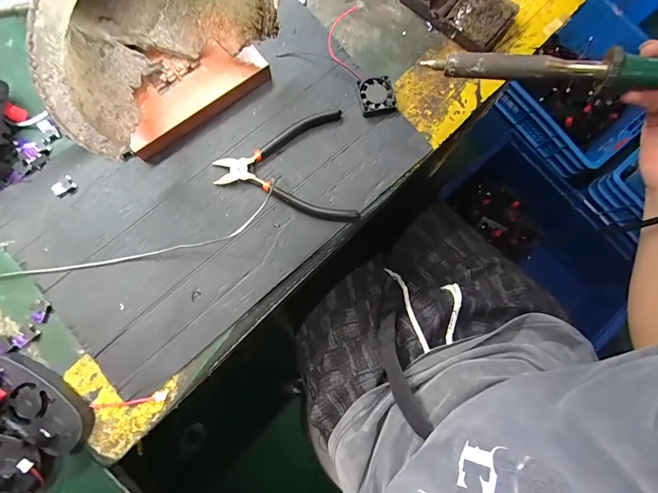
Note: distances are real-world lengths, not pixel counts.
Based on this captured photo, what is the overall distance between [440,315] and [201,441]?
60.3 cm

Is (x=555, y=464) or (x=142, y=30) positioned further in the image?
(x=142, y=30)

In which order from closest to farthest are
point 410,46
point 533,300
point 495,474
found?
point 495,474, point 410,46, point 533,300

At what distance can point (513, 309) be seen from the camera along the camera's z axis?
46.0cm

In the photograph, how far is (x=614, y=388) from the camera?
275mm

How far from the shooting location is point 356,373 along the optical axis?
423 millimetres

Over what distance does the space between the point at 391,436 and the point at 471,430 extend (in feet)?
0.472

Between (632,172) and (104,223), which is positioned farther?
(632,172)

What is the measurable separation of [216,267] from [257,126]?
0.163 meters

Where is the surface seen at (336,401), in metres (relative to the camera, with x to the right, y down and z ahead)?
(0.009, 0.193, 0.432)

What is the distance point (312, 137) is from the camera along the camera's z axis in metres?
0.384

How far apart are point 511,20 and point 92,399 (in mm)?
607

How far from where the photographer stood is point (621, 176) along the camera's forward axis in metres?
0.851

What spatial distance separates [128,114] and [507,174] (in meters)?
1.015

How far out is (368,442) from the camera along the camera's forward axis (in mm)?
390

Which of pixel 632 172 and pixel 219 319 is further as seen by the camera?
pixel 632 172

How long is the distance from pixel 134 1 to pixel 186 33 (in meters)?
0.067

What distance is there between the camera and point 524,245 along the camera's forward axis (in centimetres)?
110.5

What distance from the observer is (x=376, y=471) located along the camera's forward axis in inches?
14.72

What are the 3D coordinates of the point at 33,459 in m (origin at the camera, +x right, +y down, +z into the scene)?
(-0.261, 0.188, 0.306)

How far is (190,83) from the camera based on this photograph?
37.1 centimetres

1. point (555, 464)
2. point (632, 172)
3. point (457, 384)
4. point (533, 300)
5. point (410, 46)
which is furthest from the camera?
point (632, 172)

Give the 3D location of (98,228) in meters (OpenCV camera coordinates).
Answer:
(-0.239, -0.019, 0.361)
